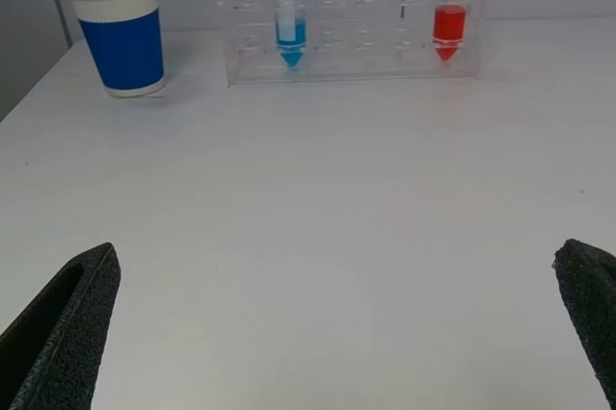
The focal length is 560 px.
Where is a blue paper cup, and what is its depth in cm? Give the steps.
Location: (124, 41)
Edge pixels: (84, 37), (160, 32)
Apparent span = sqrt((160 - 84)**2 + (37 - 32)**2) = 76 px
Real span ~ 6.5 cm
Distance = focal length * real span / apparent span = 560 * 6.5 / 76 = 47.9 cm
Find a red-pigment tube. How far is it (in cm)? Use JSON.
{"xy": [450, 31], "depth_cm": 49.6}
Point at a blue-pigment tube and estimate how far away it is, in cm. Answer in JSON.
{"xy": [291, 34], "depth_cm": 51.7}
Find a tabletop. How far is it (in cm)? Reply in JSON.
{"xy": [306, 313], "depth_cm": 29.7}
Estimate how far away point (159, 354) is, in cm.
28.2
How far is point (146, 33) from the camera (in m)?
0.486
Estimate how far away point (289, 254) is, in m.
0.334
